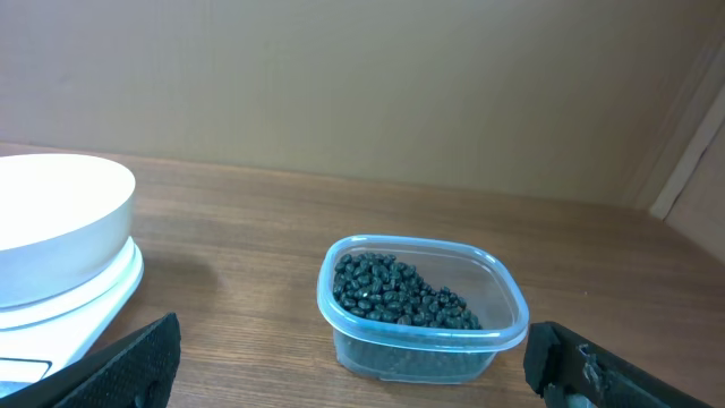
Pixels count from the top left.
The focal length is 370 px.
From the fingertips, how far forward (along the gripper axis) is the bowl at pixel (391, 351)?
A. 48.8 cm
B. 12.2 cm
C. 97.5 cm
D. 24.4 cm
B.
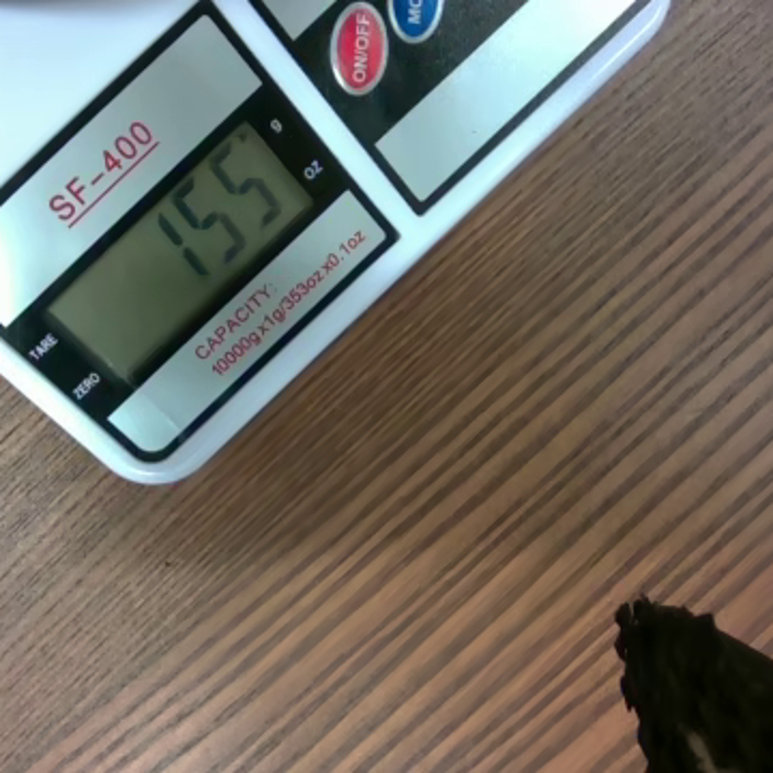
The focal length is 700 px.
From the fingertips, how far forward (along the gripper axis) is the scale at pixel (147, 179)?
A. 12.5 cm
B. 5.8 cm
B.
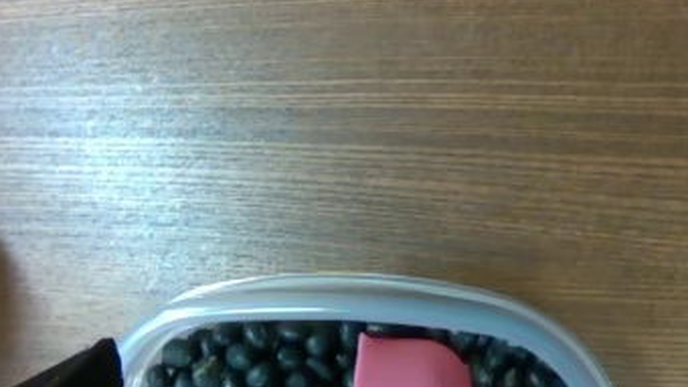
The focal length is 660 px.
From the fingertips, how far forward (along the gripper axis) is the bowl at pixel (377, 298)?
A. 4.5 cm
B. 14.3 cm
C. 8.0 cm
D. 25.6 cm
C.
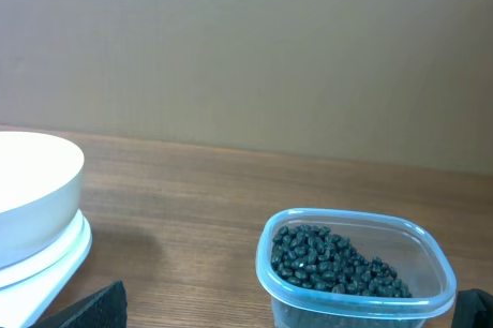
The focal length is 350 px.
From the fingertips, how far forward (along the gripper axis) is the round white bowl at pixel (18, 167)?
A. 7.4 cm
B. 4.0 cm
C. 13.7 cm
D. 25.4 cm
D.
